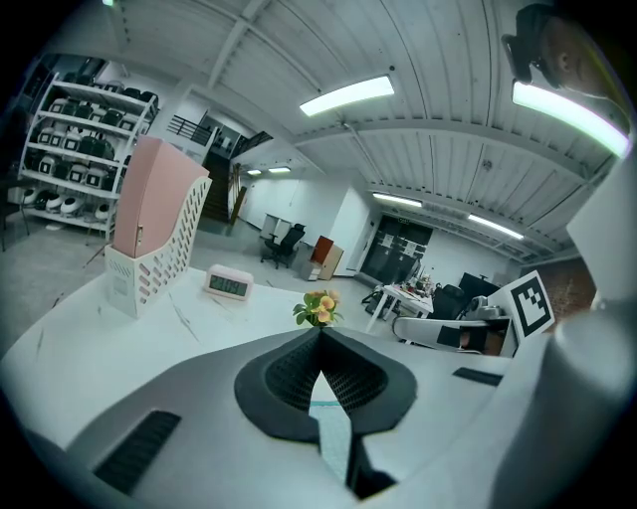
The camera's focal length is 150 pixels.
Question: Give the depth of the point at x=302, y=122 relative to the camera. Tell me briefly.
Answer: Depth: 2.31 m.

Question: Give me the direct distance from the point at x=337, y=138 to the point at x=362, y=145. Tell me briefly.
Answer: Roughly 0.46 m.

Question: Can you tell how far the point at x=362, y=145 is from the camera? Answer in a sentence.
Answer: The camera is 2.26 m from the point at x=362, y=145.

Question: From where this photo was taken, how far away is the point at x=311, y=139? Tell me briefly.
Answer: Estimated at 2.52 m.

Question: Work out how far the point at x=345, y=240 is from the camera's viewpoint. Tell me briefly.
Answer: 3.94 m from the camera.

